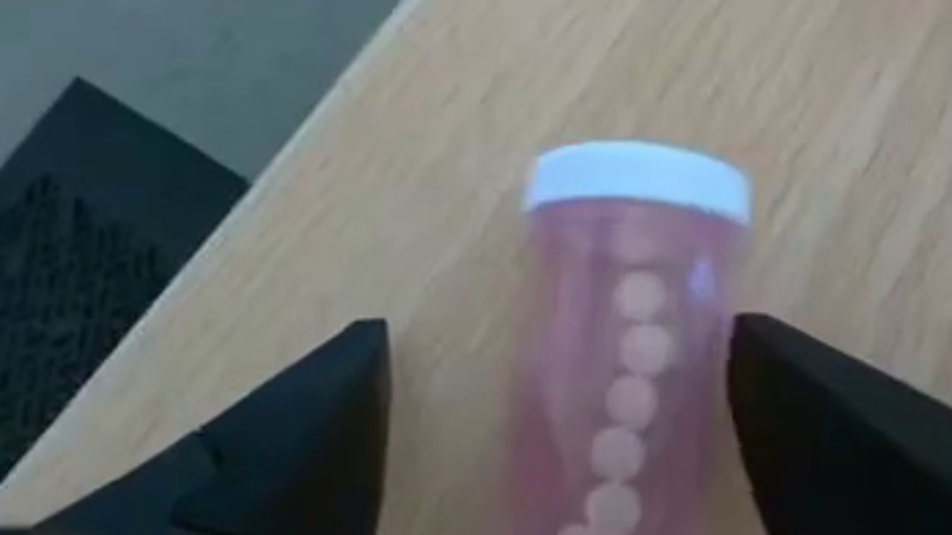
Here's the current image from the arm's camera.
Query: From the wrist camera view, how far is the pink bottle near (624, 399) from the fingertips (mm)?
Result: approx 13 mm
